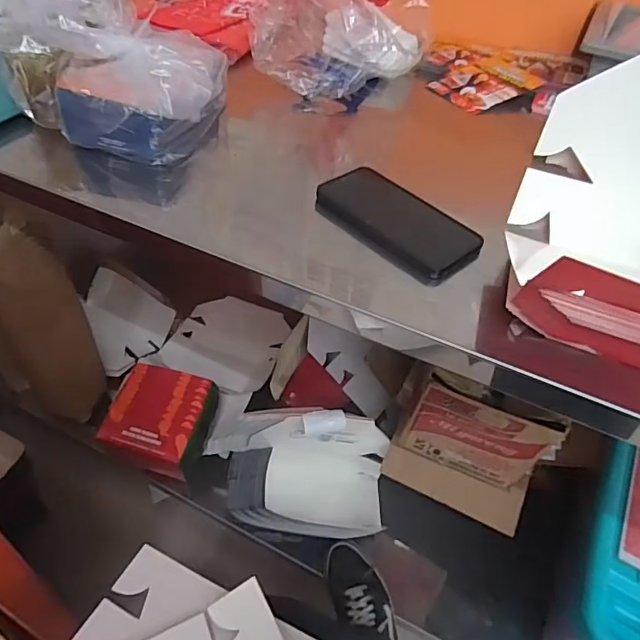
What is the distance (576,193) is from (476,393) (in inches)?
14.09

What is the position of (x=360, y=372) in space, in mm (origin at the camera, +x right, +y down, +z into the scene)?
(89, 113, 1125)

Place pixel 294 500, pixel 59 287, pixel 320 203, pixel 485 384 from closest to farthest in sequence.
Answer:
pixel 320 203
pixel 485 384
pixel 59 287
pixel 294 500

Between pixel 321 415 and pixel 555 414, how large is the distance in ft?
1.290

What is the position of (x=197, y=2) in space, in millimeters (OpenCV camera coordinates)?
(-211, -545, 820)

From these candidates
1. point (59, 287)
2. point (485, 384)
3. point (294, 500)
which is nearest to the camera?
point (485, 384)

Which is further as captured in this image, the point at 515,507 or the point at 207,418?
the point at 207,418

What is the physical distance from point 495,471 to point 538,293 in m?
0.587

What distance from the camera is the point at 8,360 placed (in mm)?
1014

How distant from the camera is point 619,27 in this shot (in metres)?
0.770

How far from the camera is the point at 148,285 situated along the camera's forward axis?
117.4 cm

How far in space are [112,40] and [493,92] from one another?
0.518 meters

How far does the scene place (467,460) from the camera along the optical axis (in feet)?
2.873

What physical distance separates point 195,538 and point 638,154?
1.050 meters

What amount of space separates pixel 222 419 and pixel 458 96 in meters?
0.795

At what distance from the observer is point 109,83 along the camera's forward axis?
0.495 metres

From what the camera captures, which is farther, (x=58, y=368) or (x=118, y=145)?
(x=58, y=368)

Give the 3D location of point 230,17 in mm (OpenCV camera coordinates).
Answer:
(-148, -499, 792)

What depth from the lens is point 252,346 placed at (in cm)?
125.3

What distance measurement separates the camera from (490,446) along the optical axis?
819mm

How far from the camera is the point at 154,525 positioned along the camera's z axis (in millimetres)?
1099

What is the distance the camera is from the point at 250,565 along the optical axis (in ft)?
3.485
